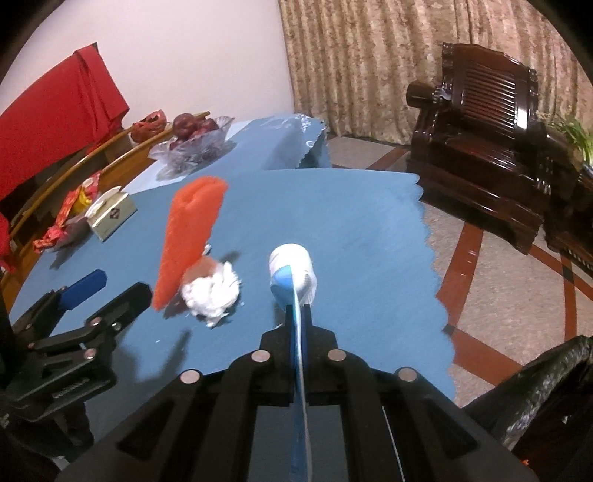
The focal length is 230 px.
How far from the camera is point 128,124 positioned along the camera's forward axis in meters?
1.057

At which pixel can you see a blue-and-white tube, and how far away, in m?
[293, 274], 0.125 m

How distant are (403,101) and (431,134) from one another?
0.926 meters

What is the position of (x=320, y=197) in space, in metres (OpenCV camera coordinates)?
(0.033, -0.078, 0.311)

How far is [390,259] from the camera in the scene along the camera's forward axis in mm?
223

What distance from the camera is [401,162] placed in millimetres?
1455

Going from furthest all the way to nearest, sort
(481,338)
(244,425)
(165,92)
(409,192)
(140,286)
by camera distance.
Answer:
(165,92)
(481,338)
(409,192)
(140,286)
(244,425)

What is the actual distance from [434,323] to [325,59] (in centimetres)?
231.5

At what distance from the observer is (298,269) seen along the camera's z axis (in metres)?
0.127

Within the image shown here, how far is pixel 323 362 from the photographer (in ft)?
0.260

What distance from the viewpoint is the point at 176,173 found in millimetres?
553

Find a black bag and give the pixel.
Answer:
[549, 382]

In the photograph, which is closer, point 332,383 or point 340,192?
point 332,383

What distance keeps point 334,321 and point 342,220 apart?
0.436 feet

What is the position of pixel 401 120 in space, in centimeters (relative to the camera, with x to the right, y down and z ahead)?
(89.8, -113.4, 156.9)

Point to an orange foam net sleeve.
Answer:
(189, 237)

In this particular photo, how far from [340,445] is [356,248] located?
0.190m

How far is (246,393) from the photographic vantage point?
6.1 cm

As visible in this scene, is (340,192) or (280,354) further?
(340,192)

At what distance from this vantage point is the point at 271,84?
5.926 feet
